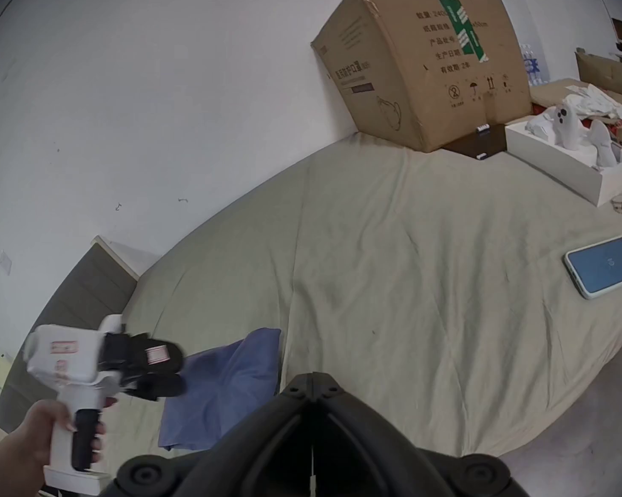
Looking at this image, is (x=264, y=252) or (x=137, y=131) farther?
(x=137, y=131)

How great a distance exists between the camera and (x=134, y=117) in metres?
0.854

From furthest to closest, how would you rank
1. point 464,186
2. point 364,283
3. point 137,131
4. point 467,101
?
1. point 137,131
2. point 467,101
3. point 464,186
4. point 364,283

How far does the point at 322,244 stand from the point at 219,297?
269mm

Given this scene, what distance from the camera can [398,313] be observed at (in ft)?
0.947

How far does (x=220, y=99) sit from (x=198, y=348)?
103.0 cm

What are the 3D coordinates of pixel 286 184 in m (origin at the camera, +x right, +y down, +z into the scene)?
(-0.095, -0.253, 0.923)

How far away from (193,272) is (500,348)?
81.2 centimetres

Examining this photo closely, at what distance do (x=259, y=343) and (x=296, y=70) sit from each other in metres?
1.129

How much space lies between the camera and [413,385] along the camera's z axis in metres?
0.211

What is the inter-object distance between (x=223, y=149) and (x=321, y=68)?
595 mm

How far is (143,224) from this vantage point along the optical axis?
1.129 metres

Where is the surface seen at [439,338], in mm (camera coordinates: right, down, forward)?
(147, 99, 237)

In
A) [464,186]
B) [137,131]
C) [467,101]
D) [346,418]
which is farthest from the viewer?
[137,131]

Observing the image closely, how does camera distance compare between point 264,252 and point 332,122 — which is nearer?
point 264,252

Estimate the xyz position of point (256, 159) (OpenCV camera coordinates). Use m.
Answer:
(-0.261, -0.435, 1.101)

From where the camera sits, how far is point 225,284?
56.2cm

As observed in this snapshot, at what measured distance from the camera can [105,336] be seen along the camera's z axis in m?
0.193

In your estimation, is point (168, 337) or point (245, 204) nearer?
point (168, 337)

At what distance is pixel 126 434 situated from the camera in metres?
0.327

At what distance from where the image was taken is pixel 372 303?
32.0 cm

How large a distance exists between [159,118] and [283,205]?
2.640 ft

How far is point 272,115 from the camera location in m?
1.011
